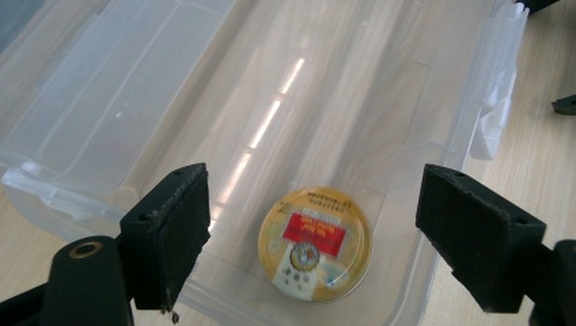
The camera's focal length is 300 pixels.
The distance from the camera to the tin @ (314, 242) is 7.3 inches.
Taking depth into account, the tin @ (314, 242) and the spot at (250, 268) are 2.2 inches apart.
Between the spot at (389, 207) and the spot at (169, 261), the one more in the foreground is the spot at (169, 261).
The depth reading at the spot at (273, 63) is 10.3 inches.
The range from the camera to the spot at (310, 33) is 10.6 inches.
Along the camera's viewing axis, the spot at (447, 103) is 9.6 inches out.
